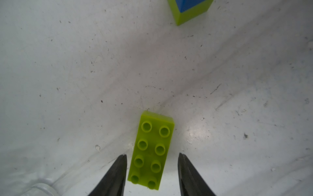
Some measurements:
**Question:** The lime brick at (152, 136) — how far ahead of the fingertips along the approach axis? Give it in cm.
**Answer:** 1.0

